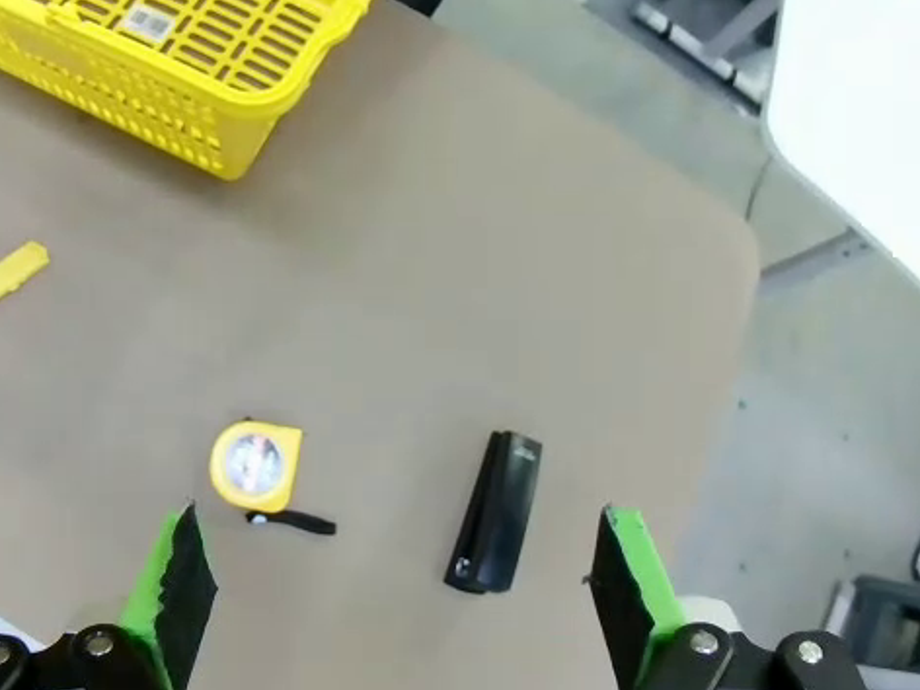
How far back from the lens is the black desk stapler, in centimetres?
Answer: 46
